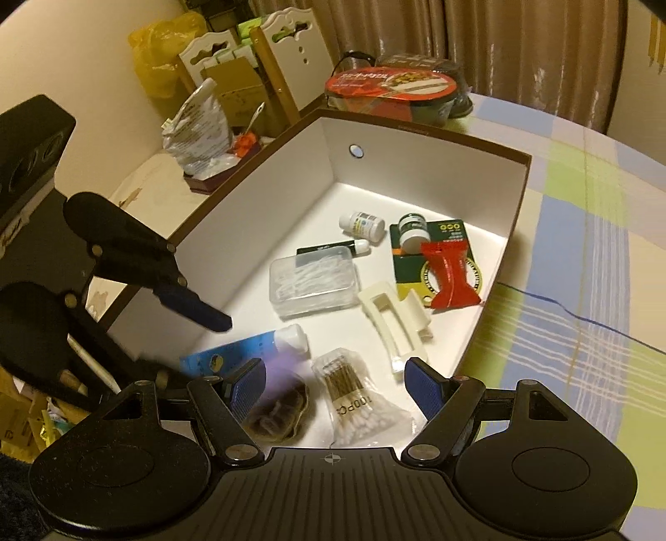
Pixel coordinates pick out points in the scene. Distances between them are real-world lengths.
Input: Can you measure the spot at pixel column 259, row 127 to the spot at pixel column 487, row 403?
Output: approx. 119.7 cm
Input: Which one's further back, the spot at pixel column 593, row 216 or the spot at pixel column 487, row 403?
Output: the spot at pixel column 593, row 216
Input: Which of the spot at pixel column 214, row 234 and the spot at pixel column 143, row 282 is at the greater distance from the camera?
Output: the spot at pixel column 214, row 234
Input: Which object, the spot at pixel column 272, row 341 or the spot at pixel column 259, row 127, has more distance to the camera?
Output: the spot at pixel column 259, row 127
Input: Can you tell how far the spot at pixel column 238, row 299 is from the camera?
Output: approx. 33.6 cm
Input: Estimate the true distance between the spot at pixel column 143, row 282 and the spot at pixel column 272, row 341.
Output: approx. 12.8 cm
